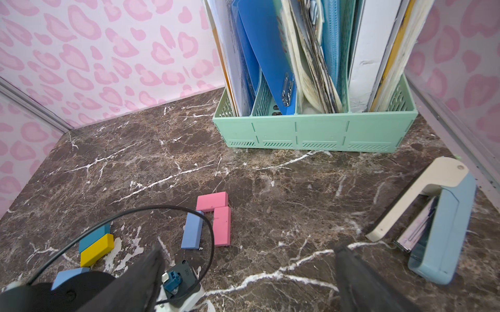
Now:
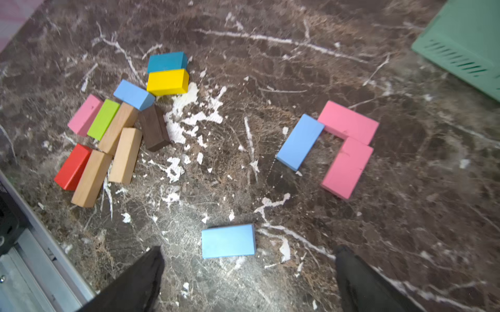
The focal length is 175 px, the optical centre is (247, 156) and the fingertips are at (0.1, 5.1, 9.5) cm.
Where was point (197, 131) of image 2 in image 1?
[127, 269]
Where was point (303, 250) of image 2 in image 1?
[221, 298]
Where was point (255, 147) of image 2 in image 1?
[170, 251]
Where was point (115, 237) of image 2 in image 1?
out of view
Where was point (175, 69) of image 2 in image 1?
[101, 237]
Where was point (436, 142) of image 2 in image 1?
[257, 181]
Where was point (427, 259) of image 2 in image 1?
[282, 245]
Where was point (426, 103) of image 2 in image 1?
[245, 167]
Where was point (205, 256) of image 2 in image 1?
out of view
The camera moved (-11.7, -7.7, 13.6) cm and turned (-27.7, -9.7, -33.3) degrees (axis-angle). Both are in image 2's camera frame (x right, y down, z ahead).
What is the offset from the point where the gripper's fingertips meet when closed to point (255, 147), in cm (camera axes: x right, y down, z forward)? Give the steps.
Match in image 1: (170, 251)
Lens distortion: small
Corrected for the turn = (170, 251) rotated by (27.7, 9.7, 33.3) degrees = (195, 119)
Shift in x = 195 - 255 = -60 px
Pixels from centre = 195 - 247 = -52 px
Depth = (focal length * move right - pixels from centre * move ahead) / shift = (175 * (-11.7) - (-52) * 13.6) / (-60) = (-2047.5 - (-707.2)) / (-60) = -1340.3 / (-60) = 22.3 cm
Right of the camera = (x - centre x) * depth / focal length = (255 - 247) * 22.3 / 175 = 1.0 cm
Down from the camera = (y - centre y) * depth / focal length = (147 - 156) * 22.3 / 175 = -1.1 cm
Offset = (right, down, depth) - fingertips = (1.0, -1.1, 22.3) - (0.1, 5.1, 9.5) = (0.9, -6.2, 12.8) cm
Is that point where the fingertips would close? no
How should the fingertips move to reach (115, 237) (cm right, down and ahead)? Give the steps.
Match in image 1: out of view, so can't triangulate
Depth ≈ 23.9 cm
Right of the camera ≈ -18.1 cm
Down from the camera ≈ 10.4 cm
Offset = (right, down, depth) - fingertips = (-18.1, 10.4, 23.9) - (0.1, 5.1, 9.5) = (-18.2, 5.3, 14.4) cm
Is that point where the fingertips would close? no
